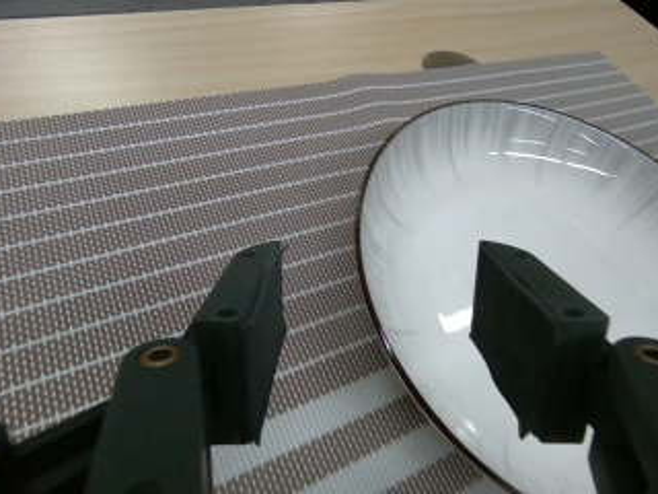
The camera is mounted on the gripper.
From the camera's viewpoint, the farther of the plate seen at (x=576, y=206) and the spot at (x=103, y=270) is the plate seen at (x=576, y=206).
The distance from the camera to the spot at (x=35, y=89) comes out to 20 centimetres.
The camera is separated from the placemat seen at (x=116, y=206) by 18 centimetres.
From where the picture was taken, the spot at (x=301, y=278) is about 18 centimetres away.
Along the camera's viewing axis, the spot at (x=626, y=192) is 21 centimetres out.
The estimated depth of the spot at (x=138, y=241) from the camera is 17 centimetres.
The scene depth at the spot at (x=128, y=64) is 22 centimetres.
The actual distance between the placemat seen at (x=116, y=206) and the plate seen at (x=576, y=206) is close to 21 centimetres.
